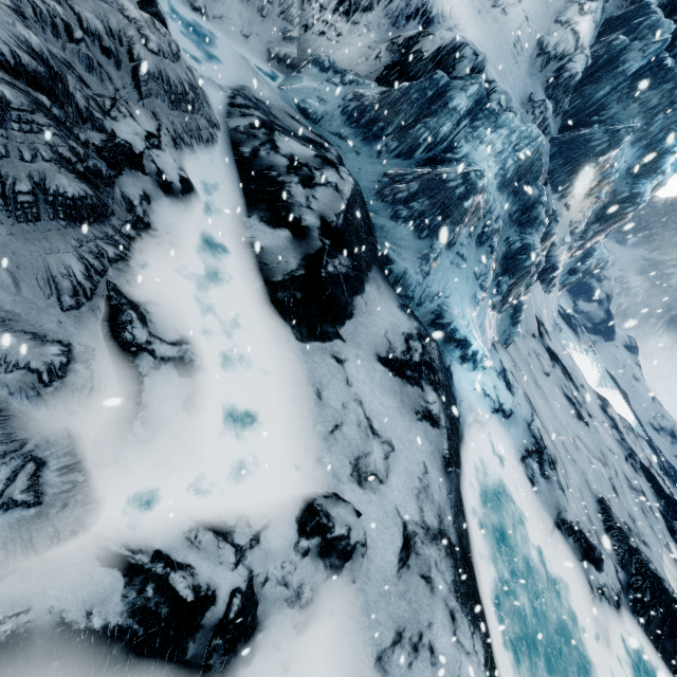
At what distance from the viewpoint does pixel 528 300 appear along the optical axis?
65.8ft

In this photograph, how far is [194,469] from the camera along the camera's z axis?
4109 mm

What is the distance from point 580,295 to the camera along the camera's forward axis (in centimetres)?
5147

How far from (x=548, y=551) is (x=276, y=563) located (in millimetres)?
8878

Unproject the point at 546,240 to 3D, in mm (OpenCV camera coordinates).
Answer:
(9379, -4415, 15273)

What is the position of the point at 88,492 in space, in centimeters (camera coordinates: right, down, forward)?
(-239, 147, 323)

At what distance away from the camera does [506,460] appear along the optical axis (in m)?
10.1

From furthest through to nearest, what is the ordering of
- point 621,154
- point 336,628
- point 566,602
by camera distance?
point 621,154
point 566,602
point 336,628

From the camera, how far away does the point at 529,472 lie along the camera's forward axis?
10.5m

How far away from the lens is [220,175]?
7.12 meters

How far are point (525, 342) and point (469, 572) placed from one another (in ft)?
47.2

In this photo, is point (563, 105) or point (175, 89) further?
point (563, 105)

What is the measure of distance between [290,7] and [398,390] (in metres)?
13.7

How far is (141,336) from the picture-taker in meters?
4.10

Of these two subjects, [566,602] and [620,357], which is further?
[620,357]

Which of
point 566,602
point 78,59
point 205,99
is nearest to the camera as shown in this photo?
point 78,59

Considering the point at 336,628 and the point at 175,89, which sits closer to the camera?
the point at 336,628

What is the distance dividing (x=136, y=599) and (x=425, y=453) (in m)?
5.13

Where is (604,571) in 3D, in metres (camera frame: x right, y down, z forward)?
(8.31, 7.29, 10.58)

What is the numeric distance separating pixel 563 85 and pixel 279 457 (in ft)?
87.2

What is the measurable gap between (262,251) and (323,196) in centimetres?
219

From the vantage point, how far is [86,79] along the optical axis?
511cm

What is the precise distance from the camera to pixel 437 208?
10.7 metres
